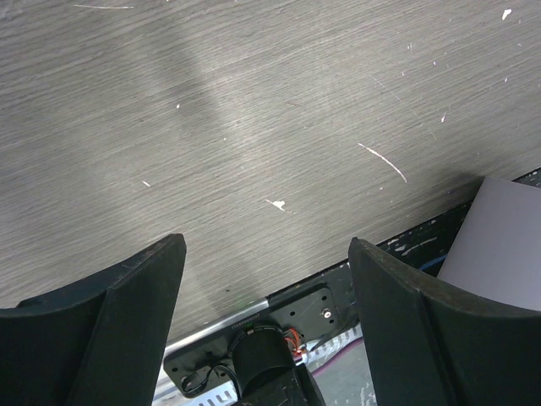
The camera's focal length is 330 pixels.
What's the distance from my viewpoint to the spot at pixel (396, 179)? I'd estimate 0.350 meters.
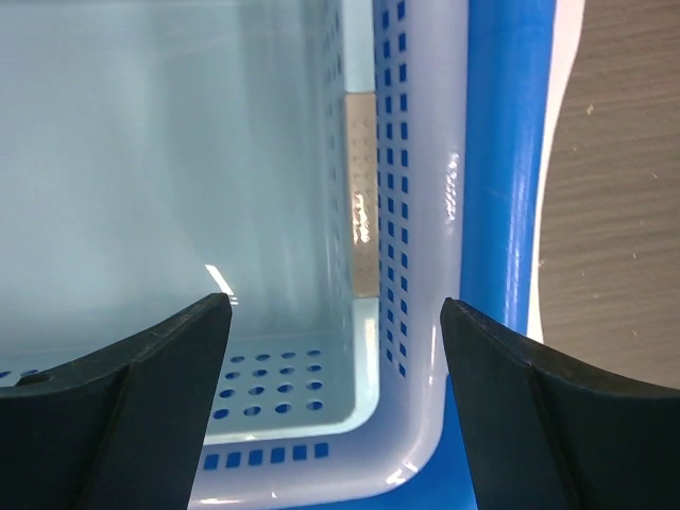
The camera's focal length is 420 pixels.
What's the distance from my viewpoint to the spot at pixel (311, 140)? I'd estimate 0.235 meters.
